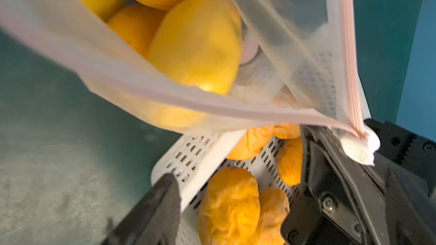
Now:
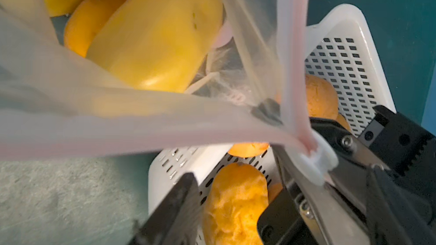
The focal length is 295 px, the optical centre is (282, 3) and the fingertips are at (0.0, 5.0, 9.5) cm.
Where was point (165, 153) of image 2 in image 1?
[166, 157]
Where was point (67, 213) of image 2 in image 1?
[76, 214]
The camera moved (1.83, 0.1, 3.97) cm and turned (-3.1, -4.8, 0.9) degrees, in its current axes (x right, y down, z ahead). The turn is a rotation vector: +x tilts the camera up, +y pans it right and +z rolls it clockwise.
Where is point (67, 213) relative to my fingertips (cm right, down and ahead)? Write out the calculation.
In image 1: (76, 214)
Lens distortion: small
With the camera's turn undone = (76, 214) rotated by (3.1, 4.8, -0.9) degrees = (120, 184)
Disparity in x = 120 - 67 = 53 px
Pixels from centre = 120 - 282 = -162 px
Depth = (focal length * move right - pixels from centre * move ahead) / disparity = (295 * 1.83 - (-162) * 3.97) / 53 = (539.85 - (-643.14)) / 53 = 1182.99 / 53 = 22.3 cm
Right of the camera ≈ -16.4 cm
Down from the camera ≈ 14.9 cm
From the fingertips = (right, down, depth) - fingertips = (-16.4, 14.9, 22.3) - (0.0, 5.0, 9.5) = (-16.4, 9.9, 12.8) cm
Between the fingers? no
